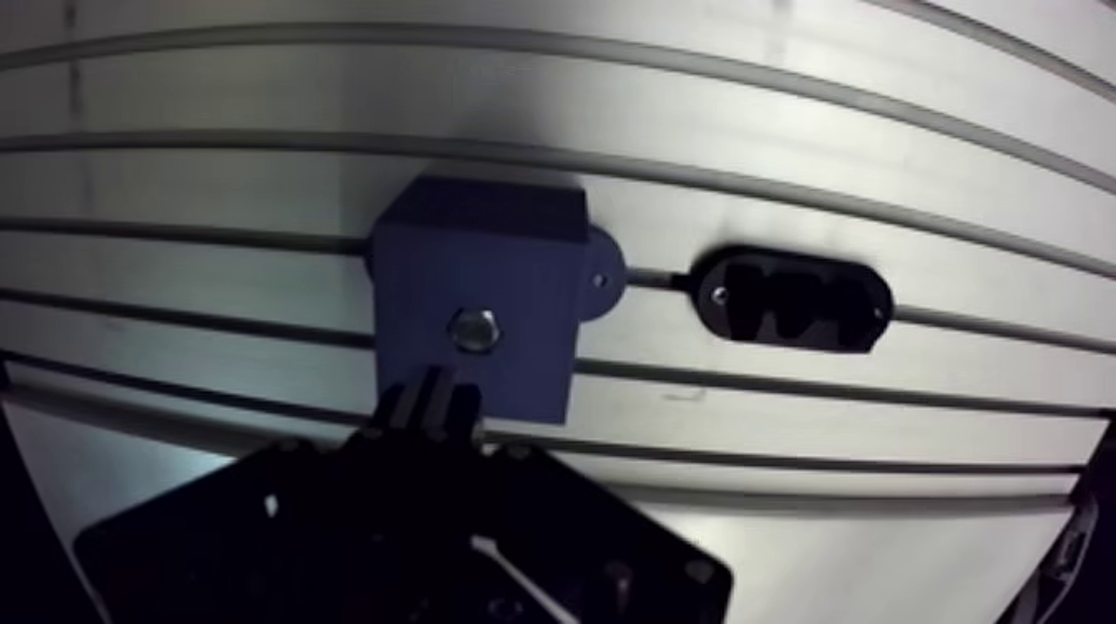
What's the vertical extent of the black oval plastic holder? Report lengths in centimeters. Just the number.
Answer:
3.2
